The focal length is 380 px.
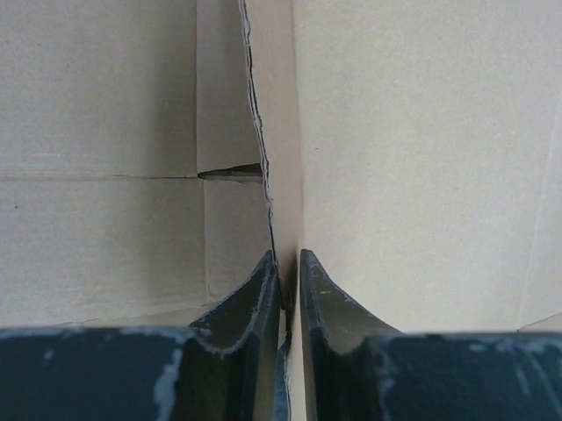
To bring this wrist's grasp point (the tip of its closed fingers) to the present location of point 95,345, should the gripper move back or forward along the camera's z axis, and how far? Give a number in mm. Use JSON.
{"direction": "back", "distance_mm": 116}

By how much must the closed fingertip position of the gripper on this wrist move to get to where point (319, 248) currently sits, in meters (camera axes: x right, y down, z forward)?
(0.016, 0.000, 0.038)

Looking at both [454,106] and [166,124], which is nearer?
[166,124]

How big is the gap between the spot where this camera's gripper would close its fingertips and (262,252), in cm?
2.8

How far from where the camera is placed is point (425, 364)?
31 millimetres

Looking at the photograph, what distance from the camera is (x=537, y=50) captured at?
20.7 cm

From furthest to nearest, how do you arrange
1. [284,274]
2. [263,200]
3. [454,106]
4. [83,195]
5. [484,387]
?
[454,106], [263,200], [83,195], [284,274], [484,387]

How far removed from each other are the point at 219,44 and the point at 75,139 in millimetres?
70

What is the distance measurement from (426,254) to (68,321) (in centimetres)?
17.9

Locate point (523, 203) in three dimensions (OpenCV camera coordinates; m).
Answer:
(0.152, -0.005, 0.230)

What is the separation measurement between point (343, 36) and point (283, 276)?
0.111 metres

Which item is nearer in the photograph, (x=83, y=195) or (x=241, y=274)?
(x=83, y=195)

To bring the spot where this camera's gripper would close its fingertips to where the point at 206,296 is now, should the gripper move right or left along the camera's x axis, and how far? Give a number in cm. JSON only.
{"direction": "left", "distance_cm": 3.7}

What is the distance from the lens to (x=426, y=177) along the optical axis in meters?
0.199

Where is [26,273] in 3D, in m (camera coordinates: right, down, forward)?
(-0.098, 0.024, 0.149)

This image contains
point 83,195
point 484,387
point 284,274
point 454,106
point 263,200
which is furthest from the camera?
point 454,106

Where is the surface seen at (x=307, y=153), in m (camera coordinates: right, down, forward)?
(0.013, -0.027, 0.175)

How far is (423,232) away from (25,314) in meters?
0.190

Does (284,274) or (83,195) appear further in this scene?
(83,195)

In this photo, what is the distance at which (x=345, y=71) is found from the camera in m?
0.172

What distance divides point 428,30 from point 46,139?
17.5 centimetres

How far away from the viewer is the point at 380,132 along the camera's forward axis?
0.184 m

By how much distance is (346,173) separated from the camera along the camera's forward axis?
0.183 metres

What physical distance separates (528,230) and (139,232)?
0.763ft

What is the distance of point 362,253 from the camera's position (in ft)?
0.645

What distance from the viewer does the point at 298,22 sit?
16.2 centimetres

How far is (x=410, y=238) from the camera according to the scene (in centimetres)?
20.5
